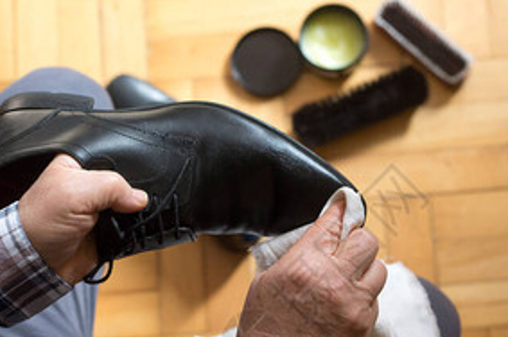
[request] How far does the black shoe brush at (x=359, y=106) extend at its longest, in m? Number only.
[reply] 0.17
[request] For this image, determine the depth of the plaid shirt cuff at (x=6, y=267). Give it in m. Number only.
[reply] 0.64
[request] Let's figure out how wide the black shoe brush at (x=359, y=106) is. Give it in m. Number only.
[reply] 0.04
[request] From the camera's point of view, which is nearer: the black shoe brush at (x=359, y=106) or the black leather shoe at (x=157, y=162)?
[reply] black leather shoe
